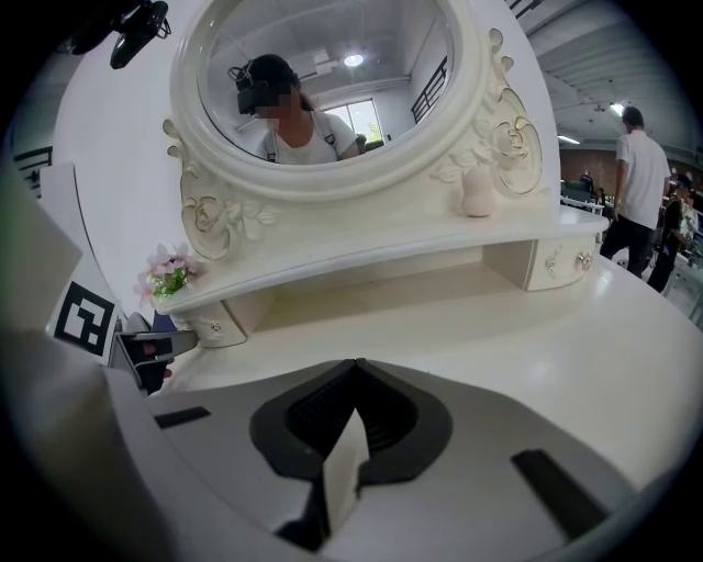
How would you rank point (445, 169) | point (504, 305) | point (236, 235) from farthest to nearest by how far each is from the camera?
1. point (236, 235)
2. point (445, 169)
3. point (504, 305)

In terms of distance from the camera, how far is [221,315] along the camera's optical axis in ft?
0.596

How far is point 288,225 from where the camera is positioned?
0.240 m

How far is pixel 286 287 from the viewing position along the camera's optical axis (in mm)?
283

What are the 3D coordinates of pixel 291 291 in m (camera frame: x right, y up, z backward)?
(-0.110, -0.021, -0.285)

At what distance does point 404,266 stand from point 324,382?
0.708ft

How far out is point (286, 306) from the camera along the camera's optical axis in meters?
0.260

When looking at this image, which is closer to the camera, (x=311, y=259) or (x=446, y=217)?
(x=311, y=259)

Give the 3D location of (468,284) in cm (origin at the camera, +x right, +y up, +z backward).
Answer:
(15.7, -0.7, -20.1)

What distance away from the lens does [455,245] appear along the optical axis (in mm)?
124

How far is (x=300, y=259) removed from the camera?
0.549ft

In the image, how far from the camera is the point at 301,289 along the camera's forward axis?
0.280 meters

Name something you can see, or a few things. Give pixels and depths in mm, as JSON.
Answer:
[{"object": "tabletop", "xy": [494, 328], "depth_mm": 134}]

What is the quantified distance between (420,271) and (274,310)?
249mm

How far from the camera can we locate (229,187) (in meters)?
0.207

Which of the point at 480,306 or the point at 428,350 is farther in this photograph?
the point at 480,306

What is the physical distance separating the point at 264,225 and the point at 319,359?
216 mm

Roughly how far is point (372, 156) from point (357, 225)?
0.317 feet
